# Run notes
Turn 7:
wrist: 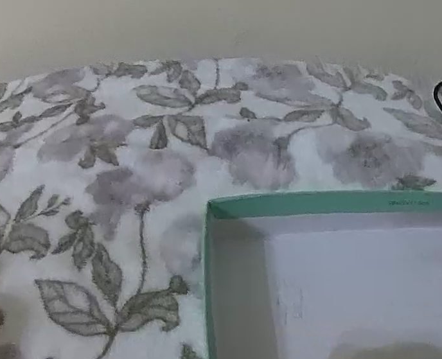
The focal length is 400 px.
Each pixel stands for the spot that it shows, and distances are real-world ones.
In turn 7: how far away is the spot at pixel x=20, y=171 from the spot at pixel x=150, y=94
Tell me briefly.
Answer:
0.120 m
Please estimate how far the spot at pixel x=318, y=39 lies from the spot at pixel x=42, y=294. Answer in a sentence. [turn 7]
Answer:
That's roughly 0.328 m.
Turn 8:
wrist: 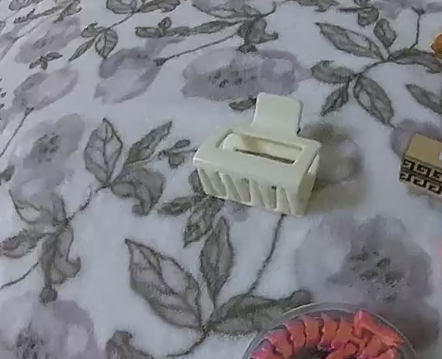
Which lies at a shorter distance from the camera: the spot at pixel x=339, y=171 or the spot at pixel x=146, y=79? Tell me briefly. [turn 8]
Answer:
The spot at pixel x=339, y=171.
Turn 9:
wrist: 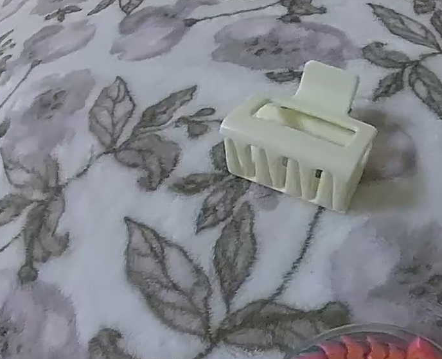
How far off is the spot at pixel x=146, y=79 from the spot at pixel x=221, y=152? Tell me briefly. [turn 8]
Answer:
approx 0.115 m
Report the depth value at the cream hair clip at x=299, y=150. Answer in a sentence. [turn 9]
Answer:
That's 0.131 m.
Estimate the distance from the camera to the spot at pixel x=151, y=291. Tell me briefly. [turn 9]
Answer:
Maybe 0.143 m.
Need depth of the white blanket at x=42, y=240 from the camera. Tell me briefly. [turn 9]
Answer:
Around 0.165 m.
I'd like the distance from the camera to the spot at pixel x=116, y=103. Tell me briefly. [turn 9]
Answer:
Approximately 0.201 m.
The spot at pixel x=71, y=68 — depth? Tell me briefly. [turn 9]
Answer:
0.230 m or so.
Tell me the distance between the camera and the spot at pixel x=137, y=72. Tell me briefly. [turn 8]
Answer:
0.267 m or so.
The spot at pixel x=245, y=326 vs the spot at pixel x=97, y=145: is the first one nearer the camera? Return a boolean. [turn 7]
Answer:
True
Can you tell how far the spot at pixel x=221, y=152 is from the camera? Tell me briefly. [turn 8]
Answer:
0.176 m.
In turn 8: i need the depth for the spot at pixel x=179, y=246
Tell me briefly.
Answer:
0.187 m from the camera.
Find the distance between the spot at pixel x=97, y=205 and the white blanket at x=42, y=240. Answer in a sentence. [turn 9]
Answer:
I get 0.030 m.
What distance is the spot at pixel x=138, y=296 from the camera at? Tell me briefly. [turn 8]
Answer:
0.178 m, roughly.
